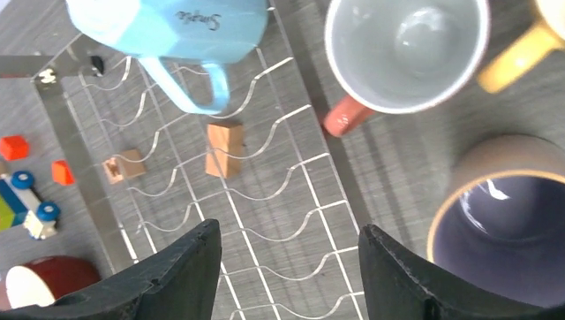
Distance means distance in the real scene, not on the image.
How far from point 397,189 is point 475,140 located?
7.1 centimetres

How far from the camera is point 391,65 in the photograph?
0.27 metres

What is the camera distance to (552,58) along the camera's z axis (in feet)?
0.82

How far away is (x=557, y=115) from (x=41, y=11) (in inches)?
21.95

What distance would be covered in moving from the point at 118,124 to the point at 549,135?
1.419ft

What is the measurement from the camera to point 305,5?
324 millimetres

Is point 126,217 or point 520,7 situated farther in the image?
point 126,217

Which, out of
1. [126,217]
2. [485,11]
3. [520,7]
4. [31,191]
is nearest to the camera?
[485,11]

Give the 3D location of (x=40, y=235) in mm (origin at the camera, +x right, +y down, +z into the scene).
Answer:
(-350, 110, 554)

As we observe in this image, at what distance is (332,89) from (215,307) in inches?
11.60

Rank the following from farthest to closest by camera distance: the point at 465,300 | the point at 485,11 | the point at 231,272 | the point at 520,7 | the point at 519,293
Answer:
the point at 231,272, the point at 520,7, the point at 519,293, the point at 485,11, the point at 465,300

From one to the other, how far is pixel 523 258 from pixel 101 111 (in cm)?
46.3

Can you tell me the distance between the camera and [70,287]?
494mm

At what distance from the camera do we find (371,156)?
12.73 inches

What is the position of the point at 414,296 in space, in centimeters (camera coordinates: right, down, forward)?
(2.8, 2.9, 7.8)

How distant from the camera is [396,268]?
3.67 inches

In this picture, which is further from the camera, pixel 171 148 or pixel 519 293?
pixel 171 148

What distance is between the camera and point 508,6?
0.26 metres

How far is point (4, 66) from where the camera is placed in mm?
365

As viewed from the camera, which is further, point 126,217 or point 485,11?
point 126,217

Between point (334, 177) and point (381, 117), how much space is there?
0.227 ft

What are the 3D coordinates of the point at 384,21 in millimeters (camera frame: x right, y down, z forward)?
(68, -92, 257)

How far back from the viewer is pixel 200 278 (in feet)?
0.38
